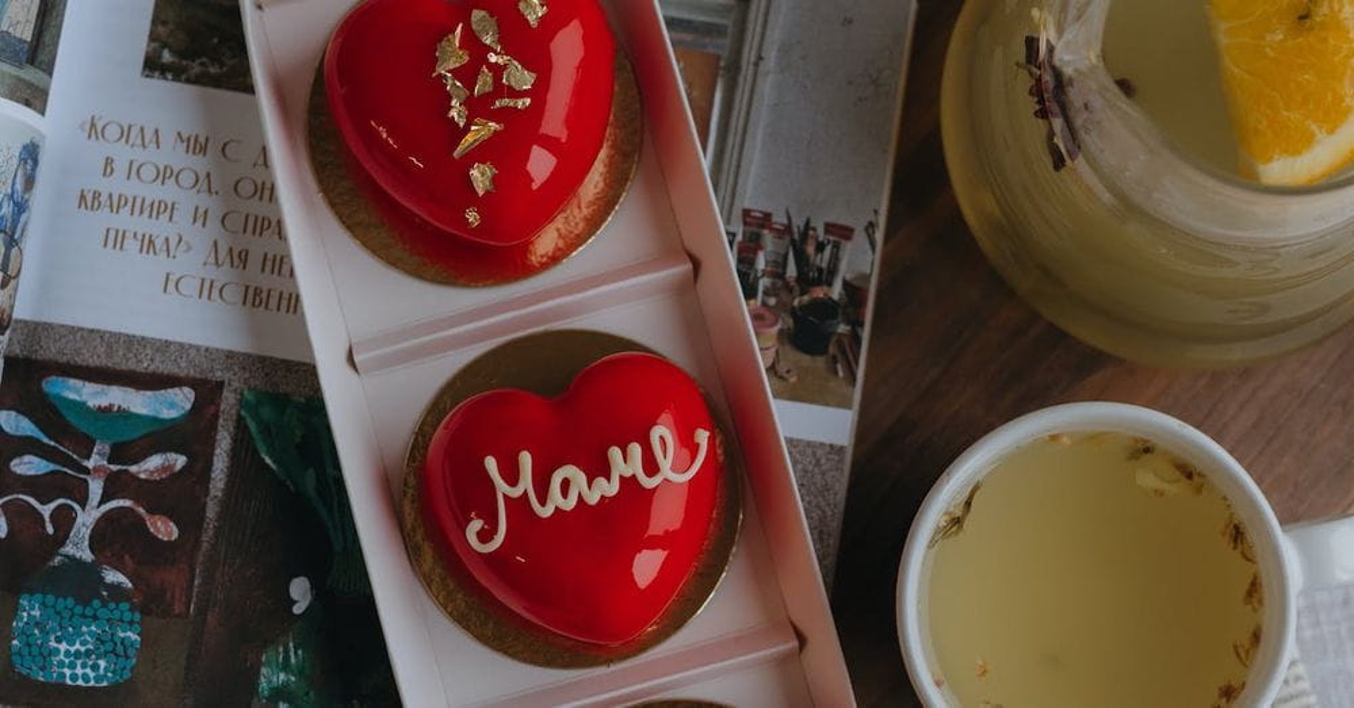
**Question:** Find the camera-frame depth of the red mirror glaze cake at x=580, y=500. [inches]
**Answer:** That's 17.3 inches.

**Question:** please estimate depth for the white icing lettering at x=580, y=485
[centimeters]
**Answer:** Its depth is about 43.8 centimeters.

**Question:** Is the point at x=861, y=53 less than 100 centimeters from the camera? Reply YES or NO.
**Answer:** YES

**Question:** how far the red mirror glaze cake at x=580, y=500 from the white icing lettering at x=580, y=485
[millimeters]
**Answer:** About 4 millimeters apart.

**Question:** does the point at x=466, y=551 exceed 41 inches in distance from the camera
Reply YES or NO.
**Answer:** NO

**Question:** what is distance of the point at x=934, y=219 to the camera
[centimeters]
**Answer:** It's 49.8 centimeters away.

